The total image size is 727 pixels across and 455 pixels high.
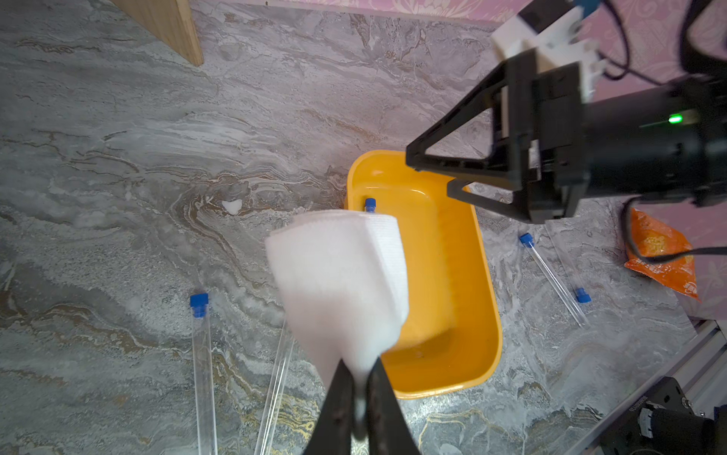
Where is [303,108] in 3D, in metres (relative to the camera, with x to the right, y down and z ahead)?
(-0.083, -0.157, 0.370)

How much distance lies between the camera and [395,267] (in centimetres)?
9.5

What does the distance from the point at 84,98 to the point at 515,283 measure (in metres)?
0.60

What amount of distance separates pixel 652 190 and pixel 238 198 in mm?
346

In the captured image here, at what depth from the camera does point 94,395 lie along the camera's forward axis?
21.7 centimetres

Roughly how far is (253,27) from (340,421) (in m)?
0.49

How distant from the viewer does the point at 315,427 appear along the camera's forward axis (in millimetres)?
64

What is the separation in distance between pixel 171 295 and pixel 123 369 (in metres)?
0.07

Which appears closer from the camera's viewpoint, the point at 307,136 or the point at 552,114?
the point at 552,114

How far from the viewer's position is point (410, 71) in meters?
0.46

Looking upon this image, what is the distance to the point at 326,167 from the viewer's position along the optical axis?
351mm

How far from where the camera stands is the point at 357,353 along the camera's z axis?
0.277ft

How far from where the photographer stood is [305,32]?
16.42 inches

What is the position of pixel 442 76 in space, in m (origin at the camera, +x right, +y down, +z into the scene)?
(0.156, -0.262, 0.484)

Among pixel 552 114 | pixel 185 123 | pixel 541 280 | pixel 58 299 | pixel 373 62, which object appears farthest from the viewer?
pixel 373 62

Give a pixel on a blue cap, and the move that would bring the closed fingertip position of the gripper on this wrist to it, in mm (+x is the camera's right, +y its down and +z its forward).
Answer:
[582,295], offset (354, 56, 310)

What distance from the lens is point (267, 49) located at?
15.08 inches

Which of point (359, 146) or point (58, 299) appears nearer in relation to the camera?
point (58, 299)
